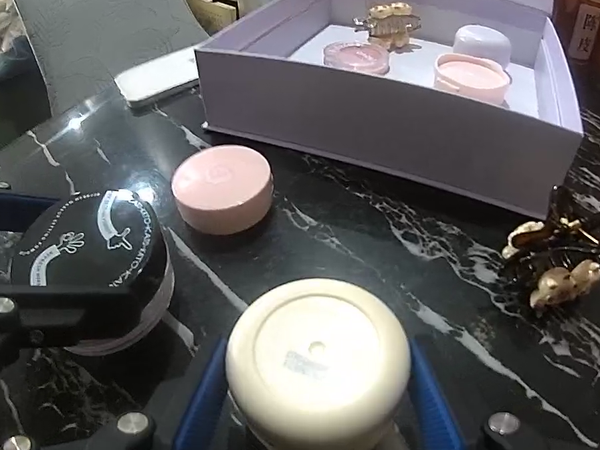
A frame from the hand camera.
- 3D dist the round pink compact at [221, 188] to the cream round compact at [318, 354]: 111 millimeters
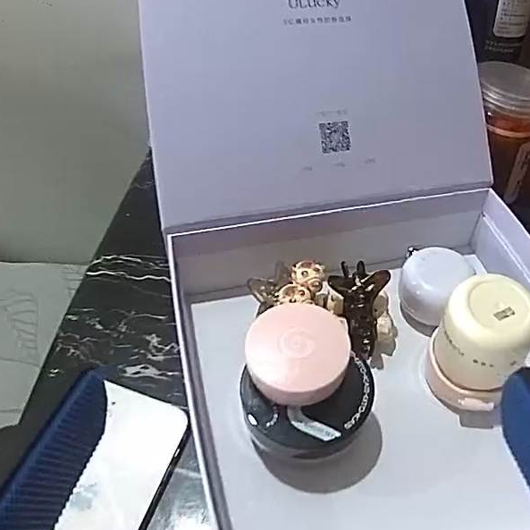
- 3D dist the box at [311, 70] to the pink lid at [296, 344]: 173 millimeters
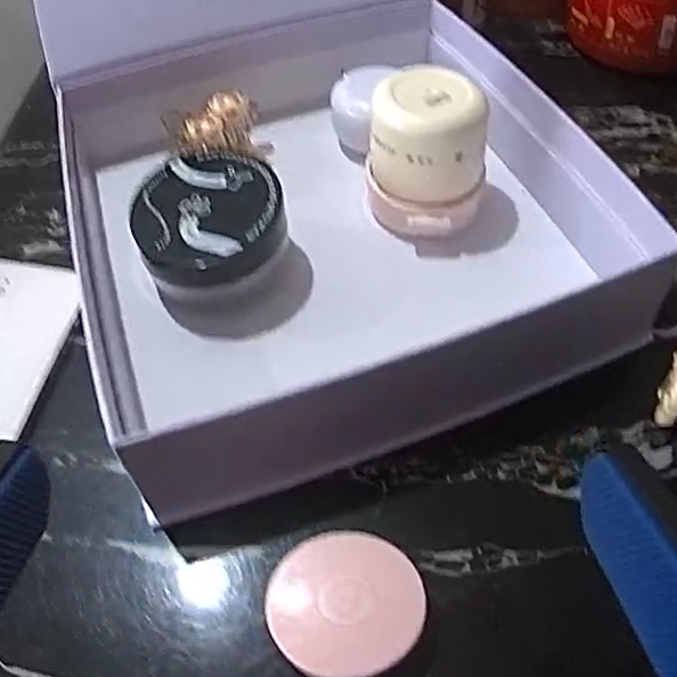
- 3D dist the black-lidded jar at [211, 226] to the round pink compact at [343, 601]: 156 millimeters
